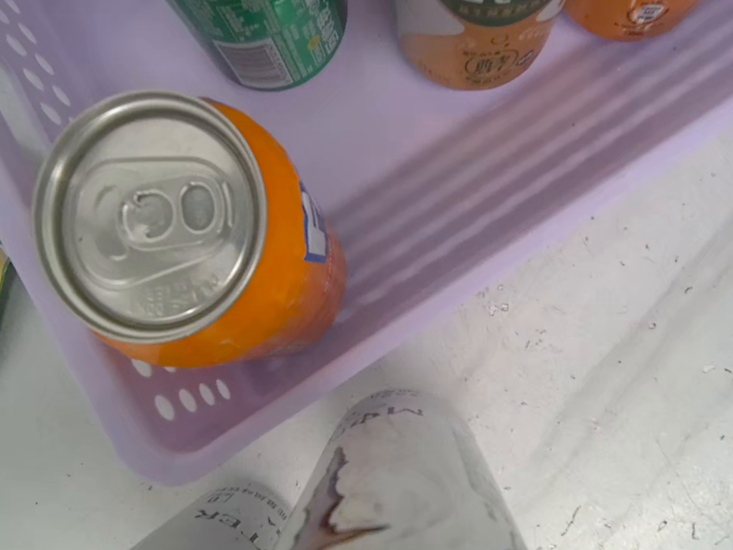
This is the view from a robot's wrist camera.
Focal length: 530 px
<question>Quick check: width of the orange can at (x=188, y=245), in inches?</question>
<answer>My estimate is 2.3 in.</answer>
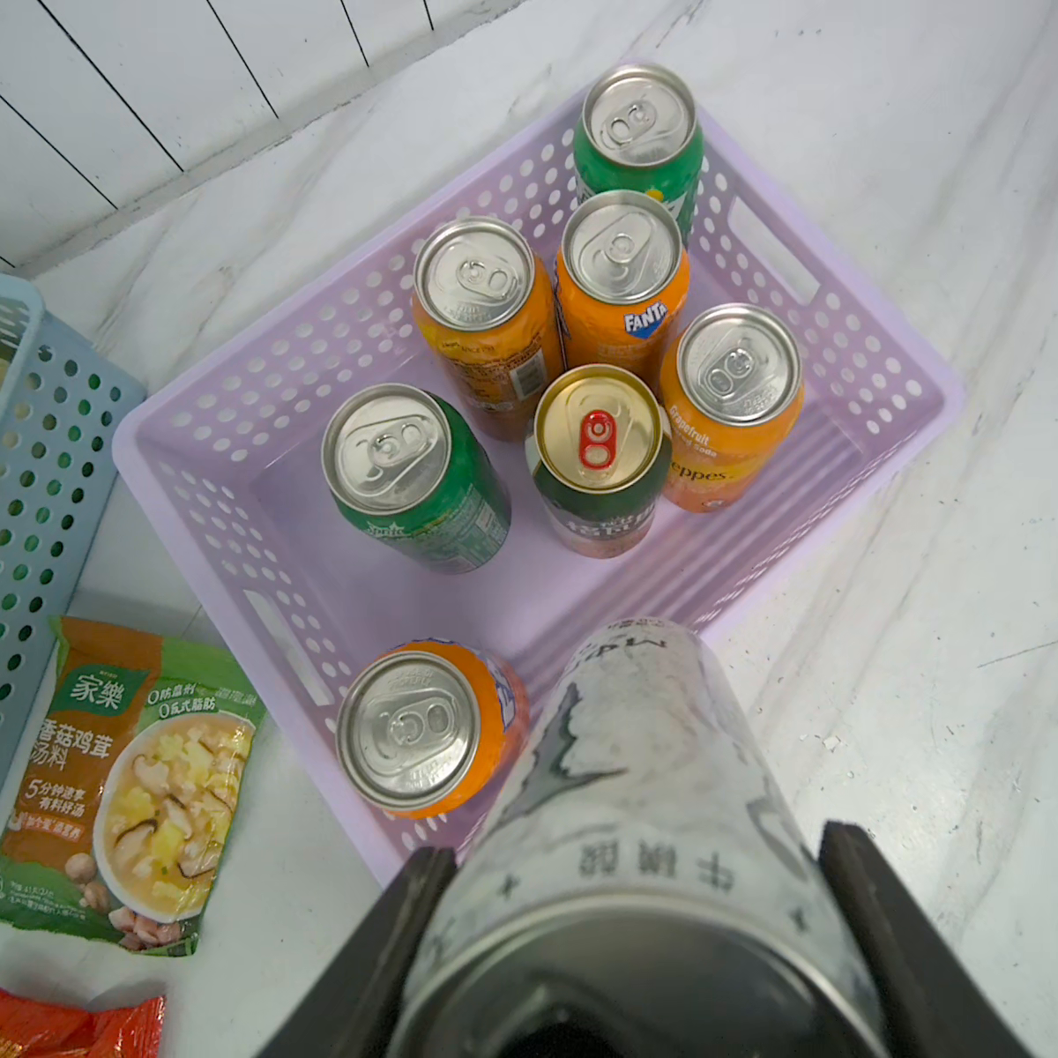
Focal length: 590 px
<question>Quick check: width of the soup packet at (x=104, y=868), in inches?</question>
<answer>My estimate is 4.5 in.</answer>
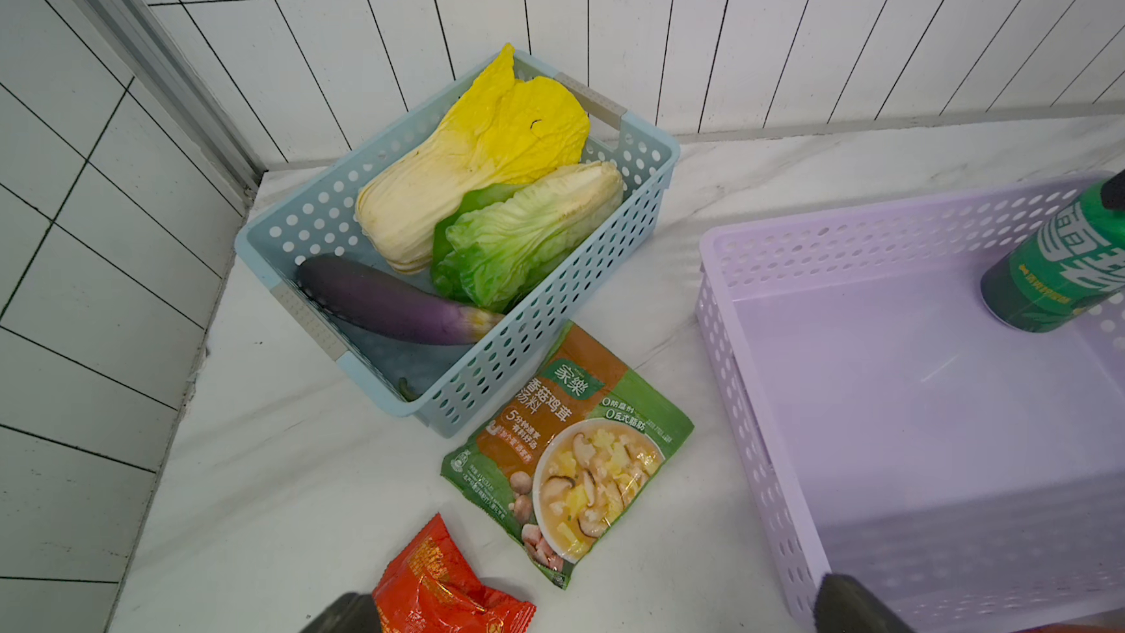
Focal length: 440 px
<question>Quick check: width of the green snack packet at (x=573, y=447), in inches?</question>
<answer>My estimate is 5.6 in.</answer>
